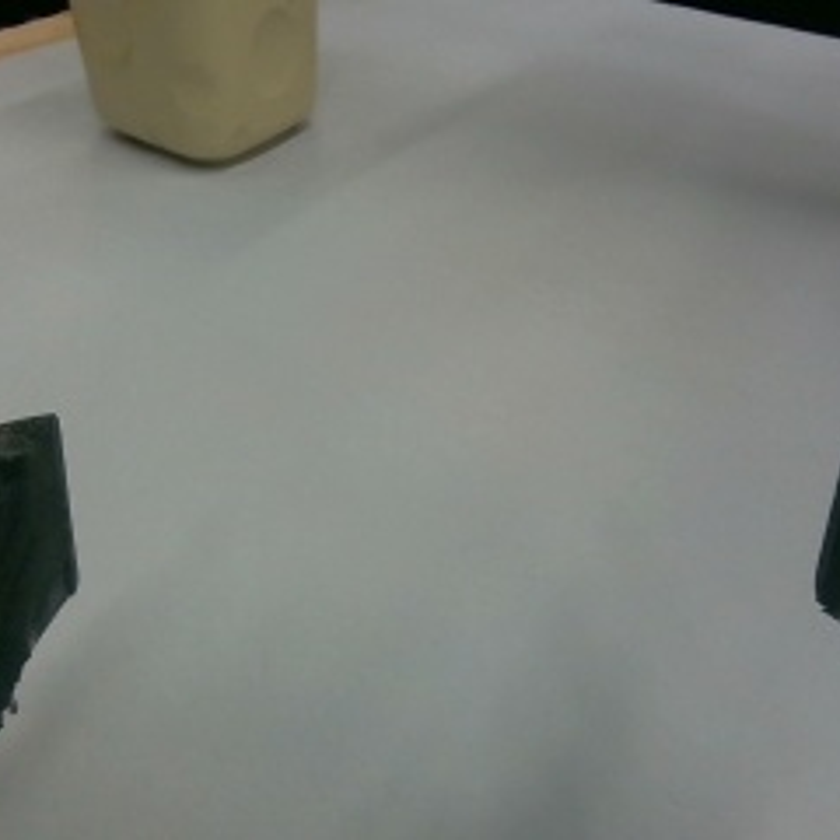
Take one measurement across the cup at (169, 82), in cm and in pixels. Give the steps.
Physical span ≈ 9.8 cm
Edge pixels: (89, 82), (316, 82)
Apparent span = 316 - 89 = 227 px
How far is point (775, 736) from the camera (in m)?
0.157
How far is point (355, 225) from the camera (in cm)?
29.8
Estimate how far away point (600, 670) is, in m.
0.166
